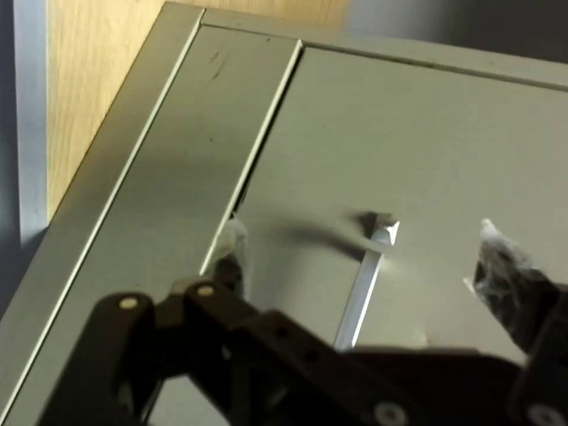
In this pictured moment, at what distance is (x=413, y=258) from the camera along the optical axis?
26.6 cm

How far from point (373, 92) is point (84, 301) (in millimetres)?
244

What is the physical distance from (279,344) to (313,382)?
13mm

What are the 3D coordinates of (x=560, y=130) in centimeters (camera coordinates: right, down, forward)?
(17.1, -5.1, 27.4)

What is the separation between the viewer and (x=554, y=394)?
0.242ft

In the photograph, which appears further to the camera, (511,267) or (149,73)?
(149,73)

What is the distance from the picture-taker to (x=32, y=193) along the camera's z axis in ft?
1.011

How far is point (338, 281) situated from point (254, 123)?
12.6 centimetres

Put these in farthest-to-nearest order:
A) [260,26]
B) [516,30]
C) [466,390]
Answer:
1. [516,30]
2. [260,26]
3. [466,390]

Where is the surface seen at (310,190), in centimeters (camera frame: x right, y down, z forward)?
(1.7, -1.5, 28.9)

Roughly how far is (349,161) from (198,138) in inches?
4.32

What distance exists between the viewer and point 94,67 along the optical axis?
1.011 feet

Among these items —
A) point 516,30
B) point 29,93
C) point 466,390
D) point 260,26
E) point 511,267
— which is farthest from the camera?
point 516,30

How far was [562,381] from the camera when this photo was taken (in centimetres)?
7.8

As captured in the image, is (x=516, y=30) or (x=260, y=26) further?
(x=516, y=30)

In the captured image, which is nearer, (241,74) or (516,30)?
(241,74)

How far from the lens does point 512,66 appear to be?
11.39 inches

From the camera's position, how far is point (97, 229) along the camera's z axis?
0.305m

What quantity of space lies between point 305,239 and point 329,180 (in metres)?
0.043

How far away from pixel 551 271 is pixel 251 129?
0.206m

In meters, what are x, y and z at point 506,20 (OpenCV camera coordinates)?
(0.405, -0.351, 0.803)

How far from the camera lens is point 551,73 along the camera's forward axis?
283 millimetres

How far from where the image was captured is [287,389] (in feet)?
0.267
